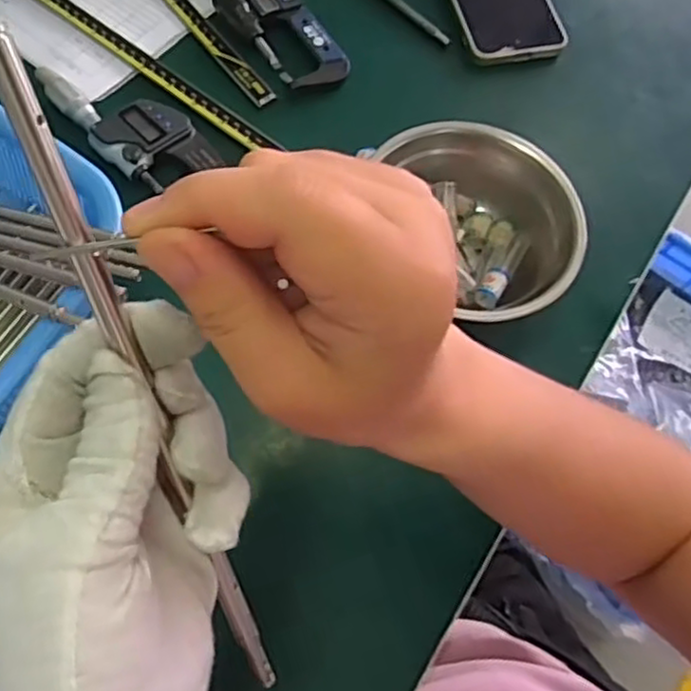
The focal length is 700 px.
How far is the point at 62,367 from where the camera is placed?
18.9cm

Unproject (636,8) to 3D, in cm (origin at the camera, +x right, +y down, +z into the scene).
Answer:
(22.0, -25.8, 53.1)

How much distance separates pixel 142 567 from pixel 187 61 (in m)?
0.396

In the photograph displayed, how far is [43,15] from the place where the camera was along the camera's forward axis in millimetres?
466

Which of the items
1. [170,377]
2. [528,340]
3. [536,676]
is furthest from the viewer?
[528,340]

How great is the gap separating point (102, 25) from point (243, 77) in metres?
0.115

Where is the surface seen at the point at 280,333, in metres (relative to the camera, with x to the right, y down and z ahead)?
(-0.016, -0.003, 0.173)

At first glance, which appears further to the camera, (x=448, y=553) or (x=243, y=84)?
(x=243, y=84)

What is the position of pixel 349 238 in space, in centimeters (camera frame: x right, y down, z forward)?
(0.1, -2.4, 15.2)

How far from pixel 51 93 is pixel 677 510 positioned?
42.4 centimetres

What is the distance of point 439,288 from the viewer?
0.543 feet

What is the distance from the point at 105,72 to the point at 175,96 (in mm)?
57

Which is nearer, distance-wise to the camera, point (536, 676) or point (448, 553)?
point (448, 553)

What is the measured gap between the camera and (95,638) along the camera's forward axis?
6.65 inches

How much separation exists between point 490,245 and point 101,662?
0.336m

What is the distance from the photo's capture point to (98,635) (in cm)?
16.9

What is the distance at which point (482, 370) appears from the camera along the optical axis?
24.4 cm

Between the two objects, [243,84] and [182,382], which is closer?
[182,382]

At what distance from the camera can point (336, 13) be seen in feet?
1.659

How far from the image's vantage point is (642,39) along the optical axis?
527 millimetres

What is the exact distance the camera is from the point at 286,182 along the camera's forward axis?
0.148 meters

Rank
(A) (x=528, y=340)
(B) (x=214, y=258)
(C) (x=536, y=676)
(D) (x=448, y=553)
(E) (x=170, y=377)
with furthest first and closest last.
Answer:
(A) (x=528, y=340), (C) (x=536, y=676), (D) (x=448, y=553), (E) (x=170, y=377), (B) (x=214, y=258)

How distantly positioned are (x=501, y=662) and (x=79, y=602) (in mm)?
333
